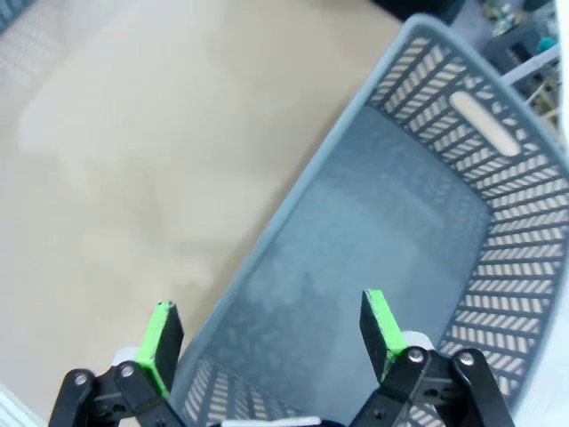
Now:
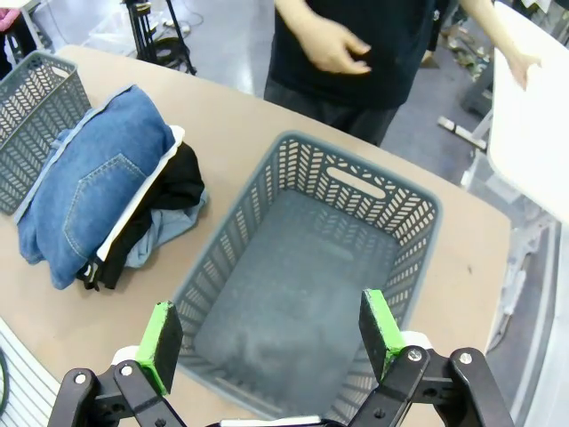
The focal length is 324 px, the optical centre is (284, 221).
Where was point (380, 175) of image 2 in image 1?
[528, 128]
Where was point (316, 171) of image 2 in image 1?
[434, 91]
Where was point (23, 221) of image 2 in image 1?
out of view
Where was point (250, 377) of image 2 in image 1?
[291, 394]
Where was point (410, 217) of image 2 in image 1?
[527, 189]
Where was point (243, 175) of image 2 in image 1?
[298, 70]
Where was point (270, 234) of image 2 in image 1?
[339, 170]
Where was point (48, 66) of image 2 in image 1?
out of view
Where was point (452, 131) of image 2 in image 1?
hidden
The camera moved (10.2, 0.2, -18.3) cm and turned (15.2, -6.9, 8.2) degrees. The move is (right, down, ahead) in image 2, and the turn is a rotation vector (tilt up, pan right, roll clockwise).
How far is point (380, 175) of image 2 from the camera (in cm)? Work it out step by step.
Match in image 1: (528, 128)
Lens distortion: too large to triangulate
Depth by eye ~ 38.2 cm
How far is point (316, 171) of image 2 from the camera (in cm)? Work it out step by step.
Match in image 1: (434, 91)
Lens distortion: too large to triangulate
Depth by eye ~ 43.3 cm
